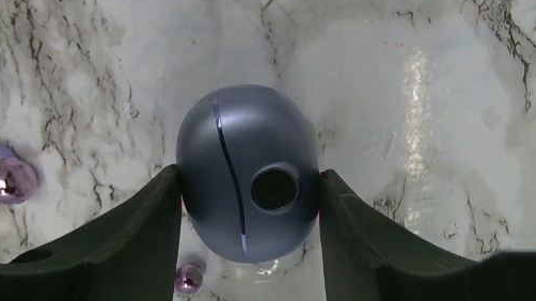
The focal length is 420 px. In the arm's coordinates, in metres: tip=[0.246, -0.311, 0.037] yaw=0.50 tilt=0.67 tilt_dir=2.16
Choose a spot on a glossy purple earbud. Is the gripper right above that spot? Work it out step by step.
Glossy purple earbud: at (1, 181)
Going straight down, the gripper lands at: (253, 180)
Offset right in the image ≈ -0.099 m
Offset up in the image ≈ -0.004 m
Image right, in the arm's axes = (cos(yaw), sin(yaw)) = (cos(0.50), sin(0.50)) = (0.878, 0.479)
Image up, in the arm's axes = (-sin(yaw), cos(yaw)) = (-0.479, 0.878)
Move = offset right × image right + offset up × image up = -0.099 × (0.878, 0.479) + (-0.004) × (-0.479, 0.878) = (-0.085, -0.051) m
Goal = tip + move = (0.246, -0.311) + (-0.085, -0.051) = (0.161, -0.362) m
Length of the move = √((-0.085)² + (-0.051)²) = 0.099 m
Lined up (within 0.02 m)? 0.099 ≥ 0.02, so no
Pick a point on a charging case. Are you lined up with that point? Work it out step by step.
Charging case: at (236, 155)
Going straight down, the gripper lands at: (253, 180)
Offset right in the image ≈ -0.003 m
Offset up in the image ≈ 0.015 m
Image right, in the arm's axes = (cos(yaw), sin(yaw)) = (cos(0.50), sin(0.50)) = (0.878, 0.479)
Image up, in the arm's axes = (-sin(yaw), cos(yaw)) = (-0.479, 0.878)
Move = offset right × image right + offset up × image up = -0.003 × (0.878, 0.479) + 0.015 × (-0.479, 0.878) = (-0.010, 0.012) m
Goal = tip + move = (0.246, -0.311) + (-0.010, 0.012) = (0.236, -0.299) m
Length of the move = √((-0.010)² + 0.012²) = 0.016 m
Lined up (within 0.02 m)? 0.016 < 0.02, so yes
